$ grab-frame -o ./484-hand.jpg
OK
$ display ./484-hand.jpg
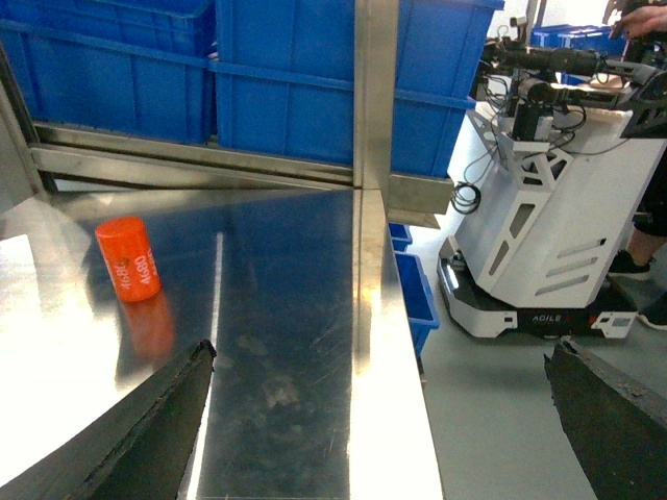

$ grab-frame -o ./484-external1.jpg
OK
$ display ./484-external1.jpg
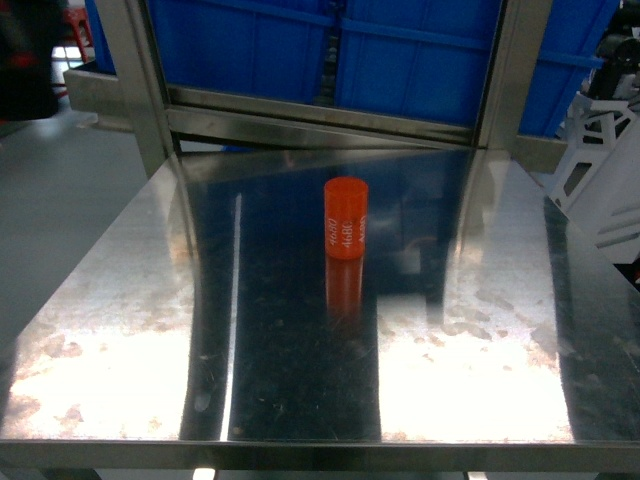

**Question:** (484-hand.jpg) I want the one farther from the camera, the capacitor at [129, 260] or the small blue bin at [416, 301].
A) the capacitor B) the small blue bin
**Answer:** B

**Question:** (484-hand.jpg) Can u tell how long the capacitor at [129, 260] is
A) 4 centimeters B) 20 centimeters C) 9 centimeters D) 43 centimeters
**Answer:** C

